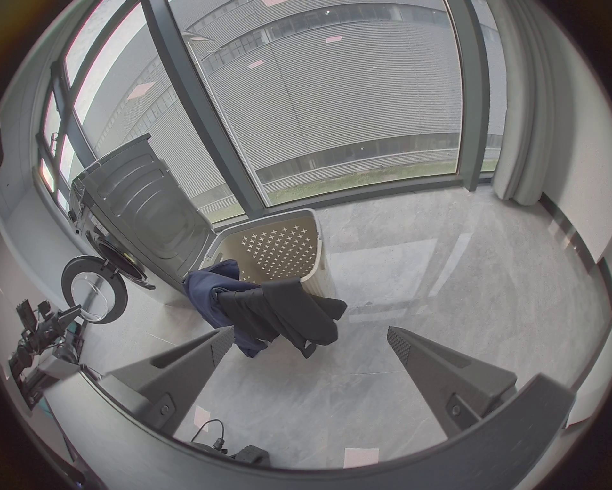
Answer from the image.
- Looking at this photo, would you say point (x=389, y=230) is nearer to the camera than point (x=233, y=232)? Answer yes or no.
- no
- If I'm looking through this camera, how far away is point (x=436, y=145)?
- 0.777 m
- Tell me the distance from the viewpoint to point (x=429, y=310).
- 0.491 m
- Which is closest to the camera between point (x=371, y=273) and point (x=317, y=384)?
- point (x=317, y=384)
